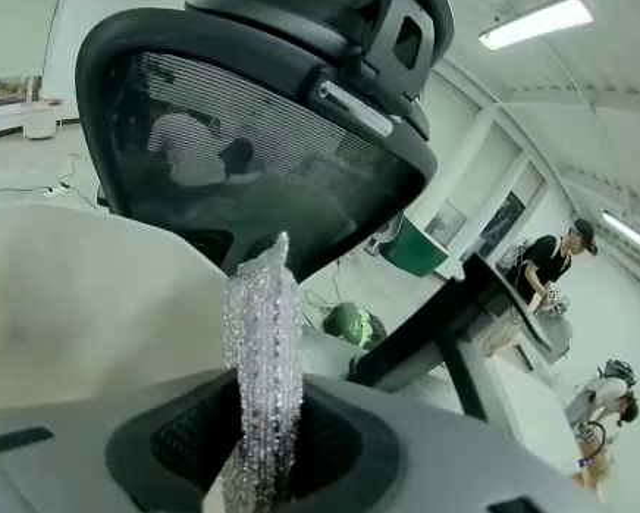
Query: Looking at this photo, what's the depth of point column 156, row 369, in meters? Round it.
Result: It's roughly 0.12 meters from the lens.
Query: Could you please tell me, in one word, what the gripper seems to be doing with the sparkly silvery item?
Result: Holding
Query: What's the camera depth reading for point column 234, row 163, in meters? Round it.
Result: The camera is 0.25 meters from point column 234, row 163.
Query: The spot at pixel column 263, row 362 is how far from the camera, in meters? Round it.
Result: The spot at pixel column 263, row 362 sits about 0.07 meters away.
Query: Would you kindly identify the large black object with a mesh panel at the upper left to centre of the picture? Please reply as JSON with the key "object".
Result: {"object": "office chair"}
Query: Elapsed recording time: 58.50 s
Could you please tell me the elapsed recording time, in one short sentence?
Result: The elapsed recording time is 58.50 s.
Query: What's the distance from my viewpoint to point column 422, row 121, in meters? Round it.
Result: Maybe 0.26 meters.
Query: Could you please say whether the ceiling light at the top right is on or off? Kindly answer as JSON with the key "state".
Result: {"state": "on"}
